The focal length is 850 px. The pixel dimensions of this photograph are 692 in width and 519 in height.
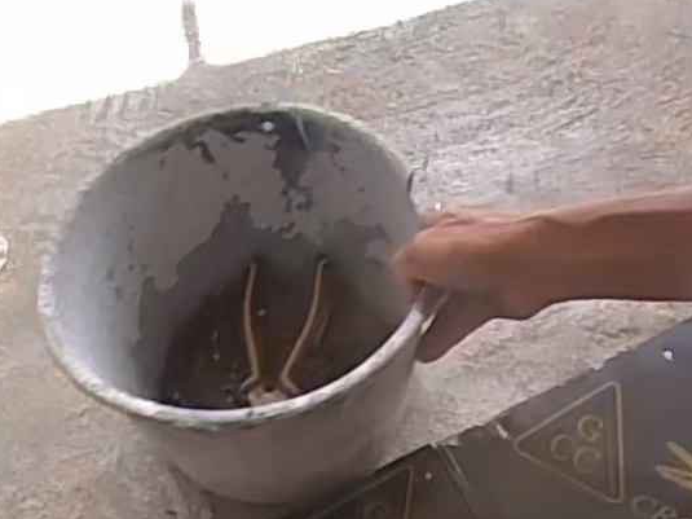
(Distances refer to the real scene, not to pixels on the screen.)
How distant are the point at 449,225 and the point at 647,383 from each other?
0.692 feet

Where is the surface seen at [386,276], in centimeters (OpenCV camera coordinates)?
(3.4, 1.4, 72.2)

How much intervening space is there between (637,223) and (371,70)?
22.37 inches

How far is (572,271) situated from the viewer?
495 mm

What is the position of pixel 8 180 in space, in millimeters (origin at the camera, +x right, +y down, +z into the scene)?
(-370, -86, 930)

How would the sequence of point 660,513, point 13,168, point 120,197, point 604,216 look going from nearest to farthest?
point 604,216, point 660,513, point 120,197, point 13,168

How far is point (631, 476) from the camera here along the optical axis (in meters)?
0.586

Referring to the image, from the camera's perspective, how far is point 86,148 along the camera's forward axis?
0.949 m

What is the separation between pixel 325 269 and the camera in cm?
72.8

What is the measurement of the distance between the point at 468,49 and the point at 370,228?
1.205 feet

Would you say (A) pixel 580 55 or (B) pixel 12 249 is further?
(A) pixel 580 55

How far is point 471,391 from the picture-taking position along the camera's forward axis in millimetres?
708

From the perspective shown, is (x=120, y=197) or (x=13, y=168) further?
(x=13, y=168)

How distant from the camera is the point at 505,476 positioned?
0.592 metres

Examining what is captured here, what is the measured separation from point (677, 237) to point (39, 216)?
0.658 meters

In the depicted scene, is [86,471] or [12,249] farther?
[12,249]

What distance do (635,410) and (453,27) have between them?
55.5cm

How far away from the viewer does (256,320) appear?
28.73 inches

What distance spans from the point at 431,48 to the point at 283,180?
0.379m

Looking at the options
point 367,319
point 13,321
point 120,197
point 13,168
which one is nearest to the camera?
point 120,197

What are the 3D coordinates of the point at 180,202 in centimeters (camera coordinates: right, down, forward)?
(-13.5, -4.6, 69.4)

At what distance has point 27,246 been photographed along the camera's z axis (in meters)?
0.856

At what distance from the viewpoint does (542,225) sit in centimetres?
49.8
